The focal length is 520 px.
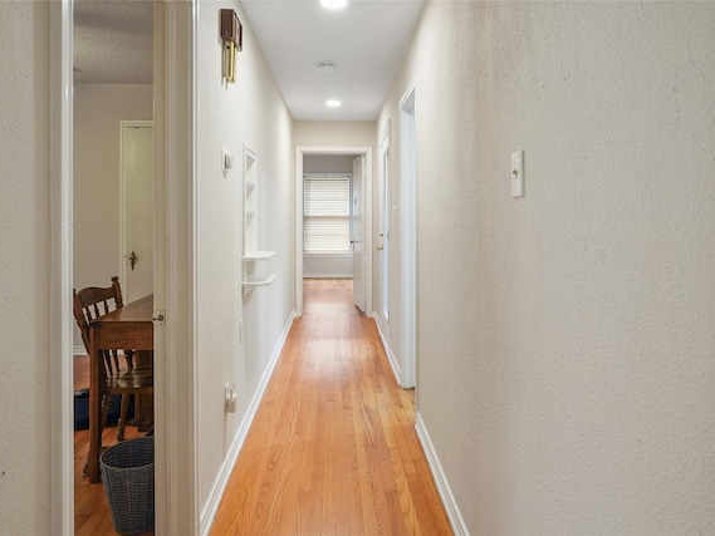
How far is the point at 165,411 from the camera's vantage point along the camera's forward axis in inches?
67.9

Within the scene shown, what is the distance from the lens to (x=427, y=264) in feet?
8.56

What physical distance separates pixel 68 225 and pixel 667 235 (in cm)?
92

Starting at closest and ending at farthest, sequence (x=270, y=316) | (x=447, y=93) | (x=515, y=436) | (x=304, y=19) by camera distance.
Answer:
(x=515, y=436), (x=447, y=93), (x=304, y=19), (x=270, y=316)

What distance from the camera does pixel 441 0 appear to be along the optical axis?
2.24 meters

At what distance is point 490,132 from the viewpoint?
148cm

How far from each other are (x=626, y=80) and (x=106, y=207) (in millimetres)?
4447

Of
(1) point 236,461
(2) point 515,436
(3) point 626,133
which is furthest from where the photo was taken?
(1) point 236,461

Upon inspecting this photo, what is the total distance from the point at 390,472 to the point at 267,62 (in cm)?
289

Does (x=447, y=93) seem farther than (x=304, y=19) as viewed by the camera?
No

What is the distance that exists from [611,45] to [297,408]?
2.81m

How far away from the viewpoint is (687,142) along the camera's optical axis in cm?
65

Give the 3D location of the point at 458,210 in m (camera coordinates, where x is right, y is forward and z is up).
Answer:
(0.37, 1.91, 0.21)

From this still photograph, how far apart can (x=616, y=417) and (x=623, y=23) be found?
0.60 meters

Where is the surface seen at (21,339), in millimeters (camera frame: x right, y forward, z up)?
(-517, 782, -110)

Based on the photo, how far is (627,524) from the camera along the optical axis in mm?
794

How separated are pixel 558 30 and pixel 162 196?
4.18ft

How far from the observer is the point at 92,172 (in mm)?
4352

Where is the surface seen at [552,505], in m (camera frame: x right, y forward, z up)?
(0.40, 1.08, -0.49)

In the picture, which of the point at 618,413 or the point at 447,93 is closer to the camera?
the point at 618,413

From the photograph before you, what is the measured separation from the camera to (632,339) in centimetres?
78

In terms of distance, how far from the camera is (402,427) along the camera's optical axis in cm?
295
